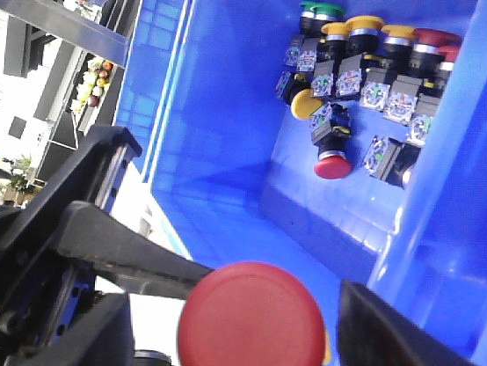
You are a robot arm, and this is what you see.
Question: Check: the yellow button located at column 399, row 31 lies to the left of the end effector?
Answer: no

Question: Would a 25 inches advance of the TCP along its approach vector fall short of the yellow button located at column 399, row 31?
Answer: no

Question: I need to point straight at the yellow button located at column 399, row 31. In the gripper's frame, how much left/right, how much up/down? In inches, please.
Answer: 5.6 inches to the right, then 3.0 inches up

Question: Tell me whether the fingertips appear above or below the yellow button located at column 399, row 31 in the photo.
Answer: below

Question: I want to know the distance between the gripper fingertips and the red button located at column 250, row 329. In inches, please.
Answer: about 0.5 inches

